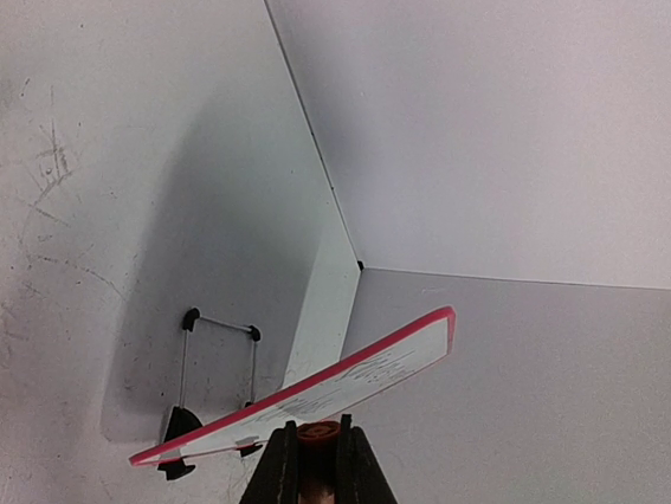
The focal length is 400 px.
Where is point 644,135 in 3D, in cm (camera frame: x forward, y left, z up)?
(51.5, -51.5, 18.6)

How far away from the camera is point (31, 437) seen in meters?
0.20

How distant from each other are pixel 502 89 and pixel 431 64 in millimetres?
115

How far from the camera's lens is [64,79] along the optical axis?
0.22m

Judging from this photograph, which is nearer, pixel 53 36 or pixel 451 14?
pixel 53 36

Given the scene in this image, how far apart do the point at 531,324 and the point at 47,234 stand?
96.3cm

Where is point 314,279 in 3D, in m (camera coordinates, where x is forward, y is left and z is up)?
(0.716, 0.038, -0.049)

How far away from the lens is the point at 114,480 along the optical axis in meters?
0.28

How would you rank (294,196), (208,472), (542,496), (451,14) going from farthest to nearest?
1. (542,496)
2. (294,196)
3. (451,14)
4. (208,472)

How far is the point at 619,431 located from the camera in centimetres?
69.6

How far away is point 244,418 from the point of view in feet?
0.82

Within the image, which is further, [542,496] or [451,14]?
[542,496]

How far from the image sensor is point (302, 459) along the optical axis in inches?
3.61

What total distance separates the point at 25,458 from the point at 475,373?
0.86 m

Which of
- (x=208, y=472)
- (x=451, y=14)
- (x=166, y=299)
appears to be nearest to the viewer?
(x=166, y=299)

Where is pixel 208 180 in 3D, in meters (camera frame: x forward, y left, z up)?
(0.402, 0.132, 0.074)

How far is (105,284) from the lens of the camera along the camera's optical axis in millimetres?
280

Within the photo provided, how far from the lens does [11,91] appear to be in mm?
179

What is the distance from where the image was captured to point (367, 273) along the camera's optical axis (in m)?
1.07

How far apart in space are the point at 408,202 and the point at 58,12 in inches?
27.92

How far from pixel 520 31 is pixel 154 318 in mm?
561

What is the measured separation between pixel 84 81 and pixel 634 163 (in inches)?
30.95
